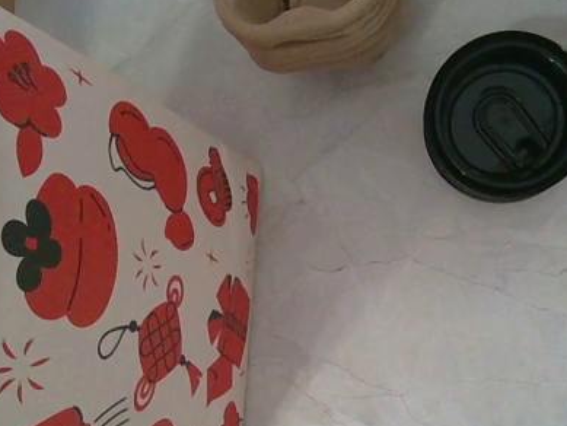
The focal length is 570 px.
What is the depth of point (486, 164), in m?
0.327
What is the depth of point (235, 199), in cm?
35.4
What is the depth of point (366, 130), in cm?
38.1
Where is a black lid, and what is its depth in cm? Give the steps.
Location: (509, 108)
Endpoints: (509, 31), (509, 200)
Apparent span = 200 - 31 = 169 px
True span ≈ 9.1 cm
Distance = focal length × true span / apparent span = 570 × 9.1 / 169 = 30.7 cm
